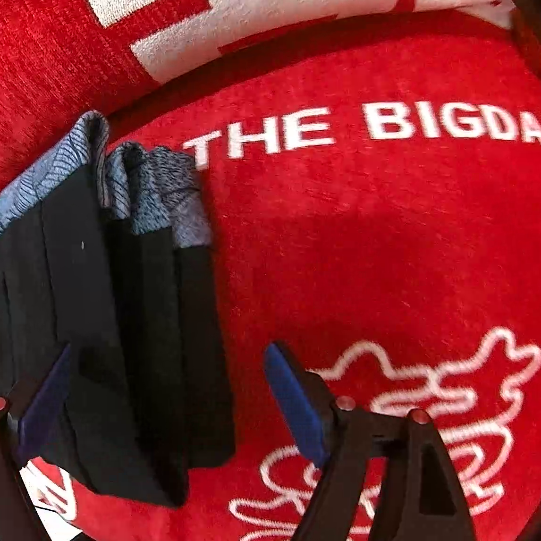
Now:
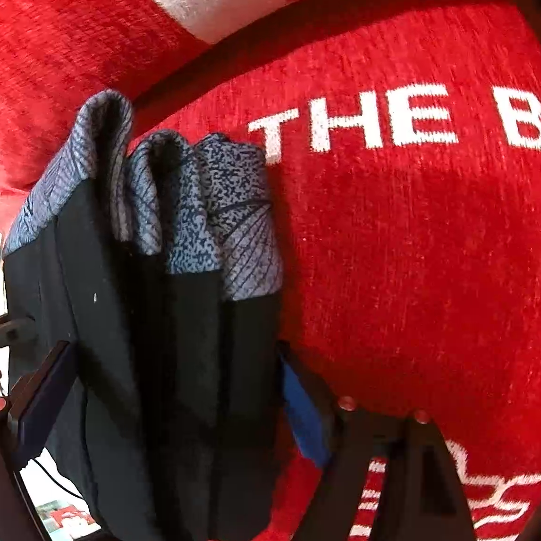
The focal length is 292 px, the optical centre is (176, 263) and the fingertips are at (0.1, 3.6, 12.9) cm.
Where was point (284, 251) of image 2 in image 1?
[212, 223]
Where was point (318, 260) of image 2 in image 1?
[236, 230]
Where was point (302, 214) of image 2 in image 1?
[223, 200]
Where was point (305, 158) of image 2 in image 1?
[224, 163]
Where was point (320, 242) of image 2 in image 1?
[237, 218]
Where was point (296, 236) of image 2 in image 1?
[219, 215]
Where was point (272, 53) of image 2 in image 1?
[202, 93]
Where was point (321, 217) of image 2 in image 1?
[236, 201]
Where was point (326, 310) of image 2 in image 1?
[245, 264]
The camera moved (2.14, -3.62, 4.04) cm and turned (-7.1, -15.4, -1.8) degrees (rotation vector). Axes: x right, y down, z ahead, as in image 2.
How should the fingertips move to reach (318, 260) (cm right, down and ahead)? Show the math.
Match in image 1: (236, 230)
Lens distortion: noticeable, but triangulation still works here
With the camera's turn undone = (236, 230) rotated by (7.1, 15.4, 1.8) degrees = (329, 191)
Parallax in y = 191 - 260 = -69 px
Pixels from centre = 191 - 263 = -72 px
Depth = (focal length * move down - pixels from centre * move ahead) / parallax = (292 * (-3.62) - (-72) * 4.04) / (-69) = (-1057.04 - (-290.88)) / (-69) = -766.16 / (-69) = 11.1 cm
Right of the camera ≈ 5.9 cm
Down from the camera ≈ -0.1 cm
From the fingertips = (right, down, depth) - fingertips = (5.9, -0.1, 11.1) - (0.1, 3.6, 12.9) = (5.8, -3.7, -1.8) cm
Would the fingertips close on that exact spot? no
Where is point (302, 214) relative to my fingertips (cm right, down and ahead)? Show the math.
Match in image 1: (223, 200)
Lens distortion: small
With the camera's turn undone = (223, 200) rotated by (7.1, 15.4, 1.8) degrees = (316, 156)
Parallax in y = 156 - 214 = -58 px
Pixels from centre = 156 - 263 = -107 px
Depth = (focal length * move down - pixels from centre * move ahead) / parallax = (292 * (-3.62) - (-107) * 4.04) / (-58) = (-1057.04 - (-432.28)) / (-58) = -624.76 / (-58) = 10.8 cm
Right of the camera ≈ 5.1 cm
Down from the camera ≈ -2.0 cm
From the fingertips = (right, down, depth) - fingertips = (5.1, -2.0, 10.8) - (0.1, 3.6, 12.9) = (5.0, -5.6, -2.1) cm
Would the fingertips close on that exact spot? no
